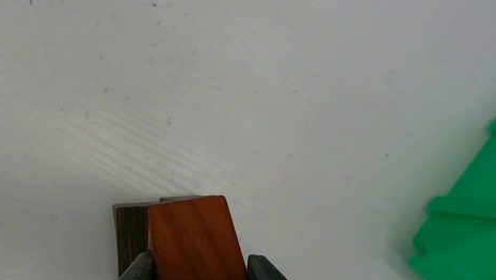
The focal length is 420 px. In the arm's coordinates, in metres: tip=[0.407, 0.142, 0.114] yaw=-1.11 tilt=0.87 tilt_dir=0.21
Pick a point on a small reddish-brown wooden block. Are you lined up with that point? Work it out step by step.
Small reddish-brown wooden block: at (202, 277)
Where the gripper would land, going straight down: (205, 253)
Gap right in the picture: about -0.005 m
Gap up in the picture: about -0.004 m
Picture right, in the arm's axes = (cos(yaw), sin(yaw)) = (cos(-1.11), sin(-1.11)) = (0.445, -0.896)
Picture up, in the arm's axes = (-sin(yaw), cos(yaw)) = (0.896, 0.445)
Move = gap right * picture right + gap up * picture up = -0.005 * (0.445, -0.896) + (-0.004) * (0.896, 0.445) = (-0.006, 0.003) m
New position = tip + move = (0.407, 0.142) + (-0.006, 0.003) = (0.401, 0.145) m
Distance to move = sqrt((-0.006)^2 + 0.003^2) = 0.007 m
Lined up (within 0.02 m)? 0.007 < 0.02, so yes
